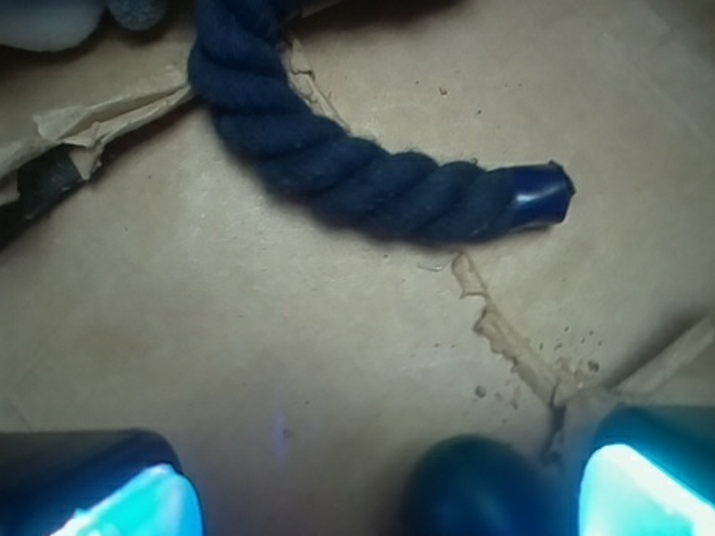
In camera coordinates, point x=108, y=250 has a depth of 0.107 m.
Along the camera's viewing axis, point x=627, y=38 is 0.112 m out.
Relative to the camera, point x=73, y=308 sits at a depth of 0.106 m.
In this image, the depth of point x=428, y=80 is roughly 0.114 m.
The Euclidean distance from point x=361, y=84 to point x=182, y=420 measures 0.081 m.
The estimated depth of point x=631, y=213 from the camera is 0.109 m.
